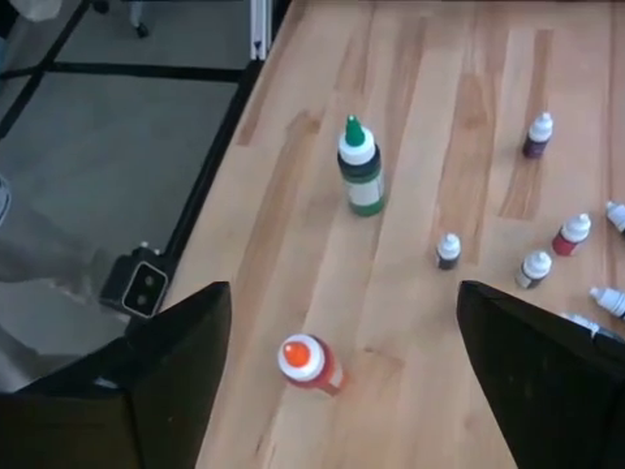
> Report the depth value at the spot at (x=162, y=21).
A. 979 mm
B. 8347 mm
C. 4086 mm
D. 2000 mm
D
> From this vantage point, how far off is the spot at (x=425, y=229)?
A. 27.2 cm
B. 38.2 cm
B
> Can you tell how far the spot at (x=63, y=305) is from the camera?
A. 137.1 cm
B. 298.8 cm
A
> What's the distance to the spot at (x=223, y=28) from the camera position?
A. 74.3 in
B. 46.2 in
A
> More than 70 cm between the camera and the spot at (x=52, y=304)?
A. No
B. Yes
B
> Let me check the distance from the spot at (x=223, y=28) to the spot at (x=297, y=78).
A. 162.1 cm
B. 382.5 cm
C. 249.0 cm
A
